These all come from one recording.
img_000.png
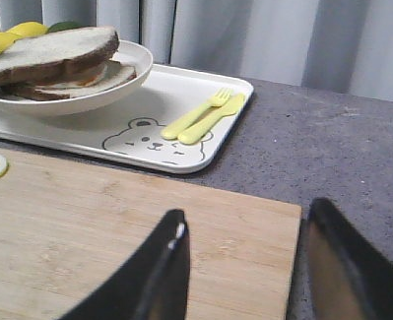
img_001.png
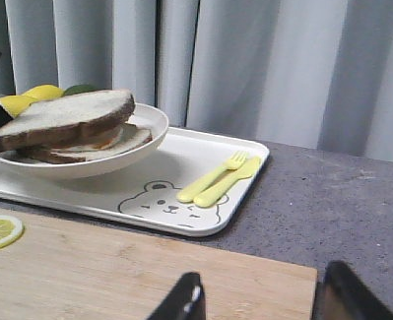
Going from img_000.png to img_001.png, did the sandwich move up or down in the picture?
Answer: down
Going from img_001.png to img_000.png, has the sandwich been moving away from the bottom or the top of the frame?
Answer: the bottom
